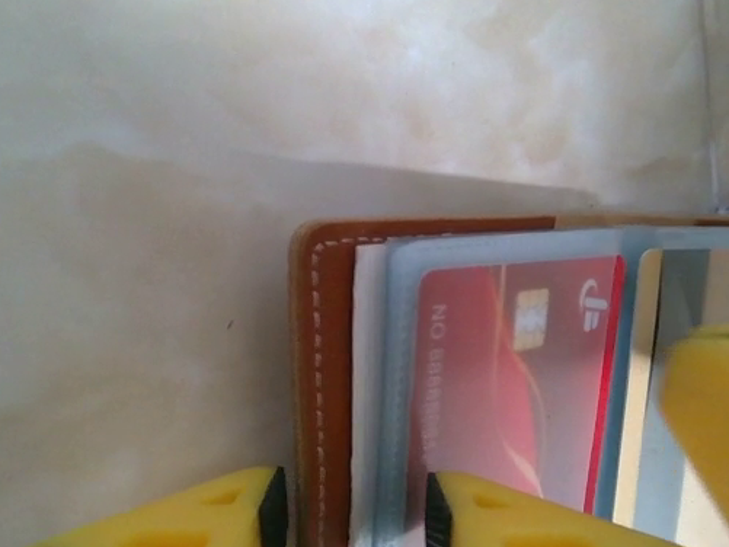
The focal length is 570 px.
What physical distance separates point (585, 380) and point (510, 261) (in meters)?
0.036

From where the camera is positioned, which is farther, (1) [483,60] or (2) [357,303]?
(1) [483,60]

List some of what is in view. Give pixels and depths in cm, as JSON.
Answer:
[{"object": "red card", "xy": [508, 371], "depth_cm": 10.1}]

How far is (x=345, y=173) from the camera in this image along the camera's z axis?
98 millimetres

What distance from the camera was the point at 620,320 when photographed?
4.62 inches

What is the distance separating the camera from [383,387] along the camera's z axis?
87 mm

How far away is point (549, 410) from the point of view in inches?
4.30

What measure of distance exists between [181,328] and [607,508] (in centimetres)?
10.1

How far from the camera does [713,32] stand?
0.135 m

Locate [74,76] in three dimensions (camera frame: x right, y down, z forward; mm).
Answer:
(-40, -27, 77)

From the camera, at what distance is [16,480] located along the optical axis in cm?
8.2

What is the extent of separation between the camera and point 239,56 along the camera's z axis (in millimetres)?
87

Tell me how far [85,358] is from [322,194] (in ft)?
0.148

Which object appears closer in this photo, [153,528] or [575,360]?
[153,528]

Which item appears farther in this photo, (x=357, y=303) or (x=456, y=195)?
(x=456, y=195)

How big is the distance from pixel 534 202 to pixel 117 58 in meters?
0.081

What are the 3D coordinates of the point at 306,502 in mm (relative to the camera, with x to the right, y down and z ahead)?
(-9, 35, 87)

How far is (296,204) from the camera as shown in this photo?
0.095m
